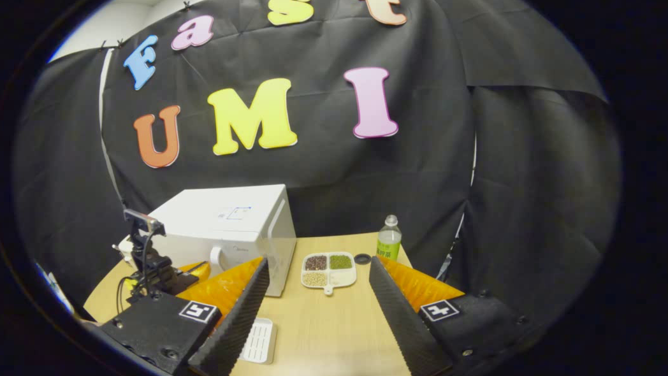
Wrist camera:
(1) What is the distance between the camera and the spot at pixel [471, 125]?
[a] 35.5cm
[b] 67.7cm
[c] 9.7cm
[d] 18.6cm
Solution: b
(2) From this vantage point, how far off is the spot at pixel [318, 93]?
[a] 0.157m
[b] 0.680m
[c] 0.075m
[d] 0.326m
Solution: b
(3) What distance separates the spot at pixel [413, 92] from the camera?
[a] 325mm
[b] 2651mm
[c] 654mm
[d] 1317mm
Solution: c
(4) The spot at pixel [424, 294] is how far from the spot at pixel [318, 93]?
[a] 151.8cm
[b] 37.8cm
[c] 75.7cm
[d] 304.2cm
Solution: c
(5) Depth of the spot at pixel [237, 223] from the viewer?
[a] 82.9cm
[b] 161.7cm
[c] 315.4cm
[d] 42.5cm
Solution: d
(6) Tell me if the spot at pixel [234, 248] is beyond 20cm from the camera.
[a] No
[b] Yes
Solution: b
